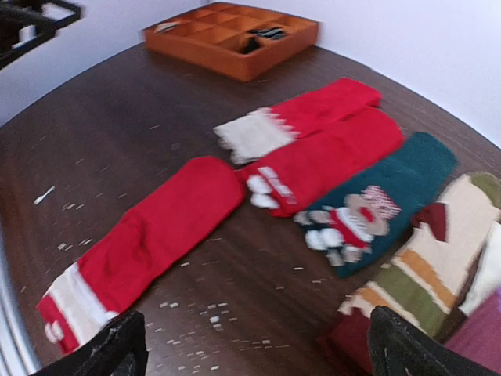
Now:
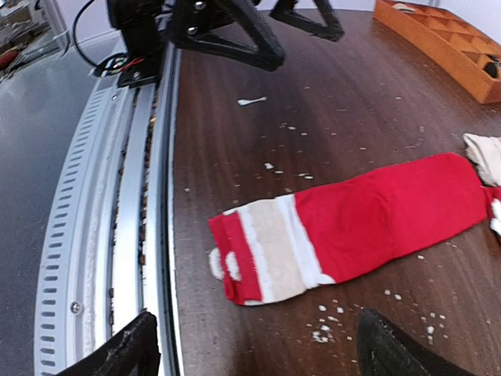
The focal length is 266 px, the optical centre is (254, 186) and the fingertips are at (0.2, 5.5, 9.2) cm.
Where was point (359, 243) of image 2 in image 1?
[124, 278]
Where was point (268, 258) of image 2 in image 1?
[75, 315]
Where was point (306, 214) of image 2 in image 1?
[85, 273]
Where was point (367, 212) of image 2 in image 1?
[126, 250]
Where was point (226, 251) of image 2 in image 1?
[51, 323]
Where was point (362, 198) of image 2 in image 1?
[121, 241]
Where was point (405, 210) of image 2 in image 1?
[156, 233]
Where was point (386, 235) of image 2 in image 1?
[143, 262]
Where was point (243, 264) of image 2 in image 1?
[62, 327]
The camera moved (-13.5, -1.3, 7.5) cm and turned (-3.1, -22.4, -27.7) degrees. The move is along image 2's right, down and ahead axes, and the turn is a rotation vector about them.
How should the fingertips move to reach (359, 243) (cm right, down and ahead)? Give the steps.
Match in image 1: (124, 278)
Lens distortion: too large to triangulate
Estimated depth ≈ 18.7 cm
Right of the camera ≈ 8.0 cm
Down from the camera ≈ 4.3 cm
From the fingertips = (right, down, depth) - fingertips = (8.0, 4.3, 18.7) - (0.2, 5.5, 9.2) = (7.8, -1.2, 9.5) cm
Would closing now pinch that exact spot? no
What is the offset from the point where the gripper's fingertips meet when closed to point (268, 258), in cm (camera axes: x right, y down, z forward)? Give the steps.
Match in image 1: (75, 315)
Lens distortion: too large to triangulate
Estimated depth ≈ 18.4 cm
Right of the camera ≈ 1.0 cm
Down from the camera ≈ 5.2 cm
From the fingertips = (right, down, depth) - fingertips = (1.0, 5.2, 18.4) - (0.2, 5.5, 9.2) = (0.8, -0.3, 9.2) cm
Would closing now pinch that exact spot? no
